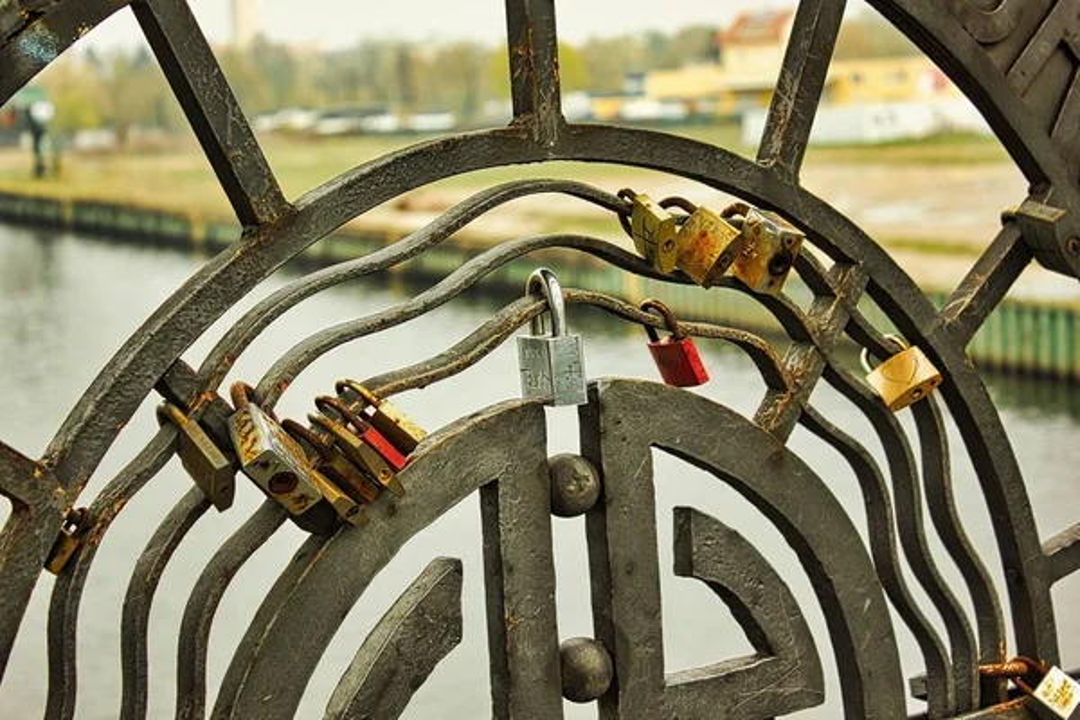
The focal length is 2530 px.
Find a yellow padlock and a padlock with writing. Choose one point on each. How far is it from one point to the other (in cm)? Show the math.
Yellow padlock: pixel (765, 249), depth ≈ 144.3 cm
Padlock with writing: pixel (551, 351), depth ≈ 136.6 cm
Gap across the image ≈ 13.6 cm
Depth gap = 144.3 - 136.6 = 7.7 cm
Total distance = √(gap across the image² + depth gap²) = √(13.6² + 7.7²) = 15.6 cm
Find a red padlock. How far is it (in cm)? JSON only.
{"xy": [674, 351], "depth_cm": 142.6}
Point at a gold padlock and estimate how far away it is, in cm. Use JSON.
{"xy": [333, 463], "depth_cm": 132.7}
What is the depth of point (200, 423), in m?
1.304
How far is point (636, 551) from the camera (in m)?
1.426
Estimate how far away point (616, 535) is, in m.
1.419
